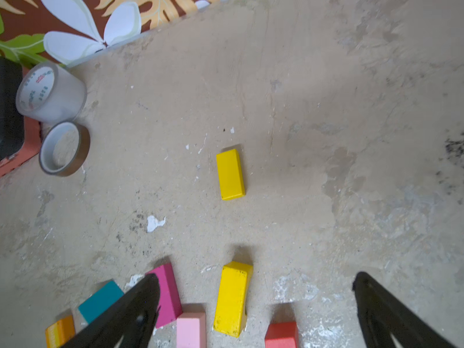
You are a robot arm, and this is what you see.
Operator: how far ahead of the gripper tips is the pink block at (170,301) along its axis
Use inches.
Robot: 3.2 inches.
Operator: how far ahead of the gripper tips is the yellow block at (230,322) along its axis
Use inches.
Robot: 2.0 inches.
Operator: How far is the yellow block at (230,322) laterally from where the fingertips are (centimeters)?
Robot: Left by 2.4 centimeters.
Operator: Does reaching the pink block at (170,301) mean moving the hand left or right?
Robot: Left.
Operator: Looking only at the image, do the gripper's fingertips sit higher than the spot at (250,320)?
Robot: Yes.
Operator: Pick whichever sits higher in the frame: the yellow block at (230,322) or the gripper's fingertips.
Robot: The gripper's fingertips.
